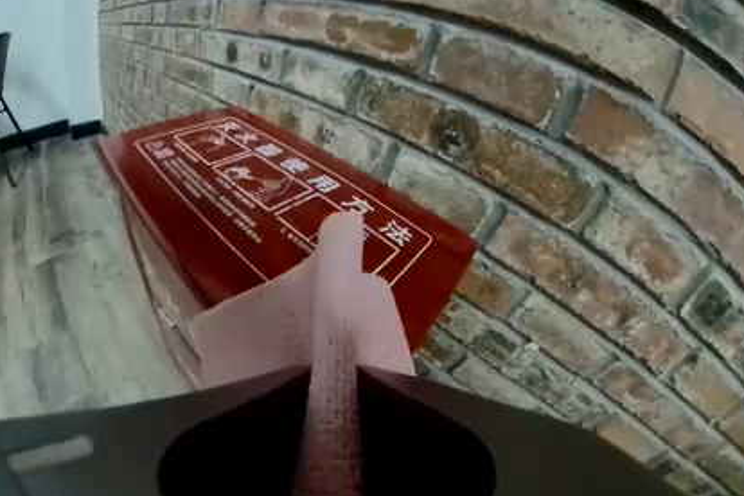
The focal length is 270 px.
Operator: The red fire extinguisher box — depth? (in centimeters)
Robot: 18.9 cm from the camera.
